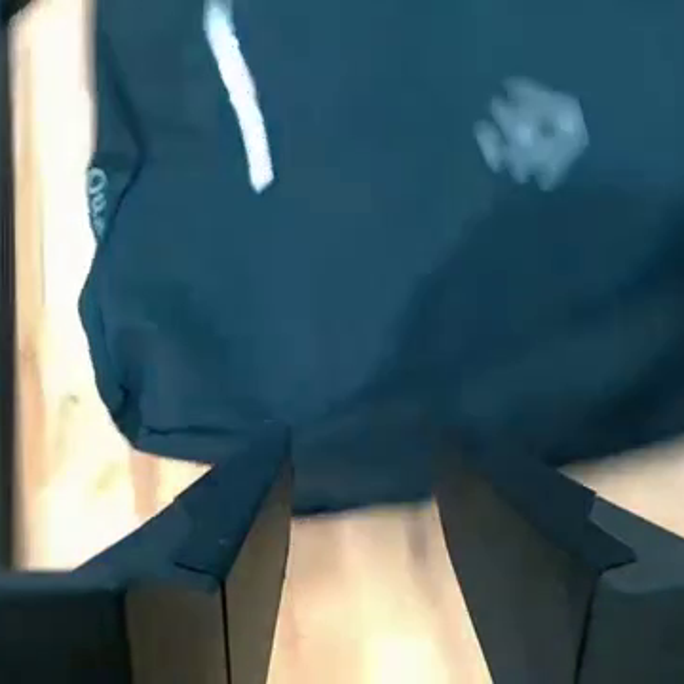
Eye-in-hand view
Question: if the hand moves 4 centimeters straight ahead, does it still fall short of the backpack at (523, 314)
Answer: yes

Question: how far left or right do the fingers have to go to be in line with the backpack at (523, 314)
Answer in centimeters. A rough figure will do. Leave out the unit. Count right as positive.
Answer: 6

